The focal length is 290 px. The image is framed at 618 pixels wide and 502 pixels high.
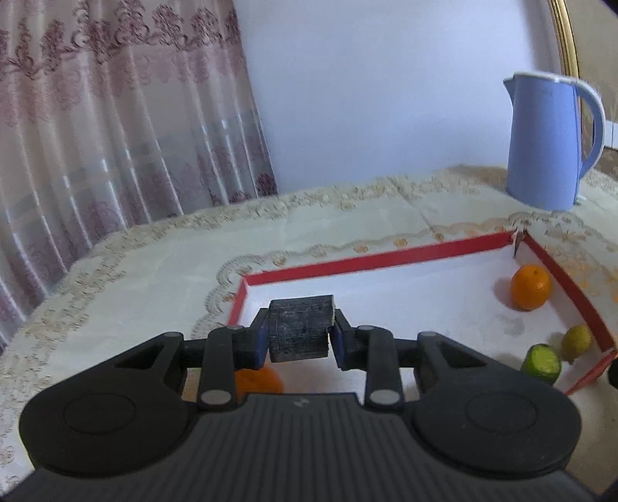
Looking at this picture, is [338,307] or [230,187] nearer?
[338,307]

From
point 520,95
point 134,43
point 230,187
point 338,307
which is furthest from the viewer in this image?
point 230,187

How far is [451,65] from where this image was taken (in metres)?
0.762

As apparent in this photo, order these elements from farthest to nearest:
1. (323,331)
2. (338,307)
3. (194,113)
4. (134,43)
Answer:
(194,113), (134,43), (338,307), (323,331)

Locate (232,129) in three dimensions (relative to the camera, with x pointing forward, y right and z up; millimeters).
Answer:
(1124, -291, 491)

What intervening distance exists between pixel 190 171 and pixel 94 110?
0.412 meters

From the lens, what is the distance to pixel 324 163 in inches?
46.48

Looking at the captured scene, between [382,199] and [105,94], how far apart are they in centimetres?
84.2

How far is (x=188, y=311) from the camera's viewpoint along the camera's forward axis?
1.025ft

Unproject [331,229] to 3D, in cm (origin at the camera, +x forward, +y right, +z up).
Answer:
(42.5, 4.4, 2.4)

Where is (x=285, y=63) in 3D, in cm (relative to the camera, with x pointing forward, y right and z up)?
(100.0, -6.5, 73.5)

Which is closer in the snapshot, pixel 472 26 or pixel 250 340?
pixel 250 340

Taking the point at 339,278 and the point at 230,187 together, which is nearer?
the point at 339,278

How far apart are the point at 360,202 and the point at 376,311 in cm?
27.0

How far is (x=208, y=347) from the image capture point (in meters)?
0.085

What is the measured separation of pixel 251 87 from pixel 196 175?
0.491 m

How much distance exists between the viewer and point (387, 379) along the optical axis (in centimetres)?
6.7

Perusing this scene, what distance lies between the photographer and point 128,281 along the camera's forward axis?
1.296 feet

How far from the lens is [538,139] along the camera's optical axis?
1.071 feet

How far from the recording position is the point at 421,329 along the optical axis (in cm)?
22.8

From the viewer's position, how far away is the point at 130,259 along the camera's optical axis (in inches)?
18.15

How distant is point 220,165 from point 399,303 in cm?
102.0

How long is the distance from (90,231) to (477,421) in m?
0.921
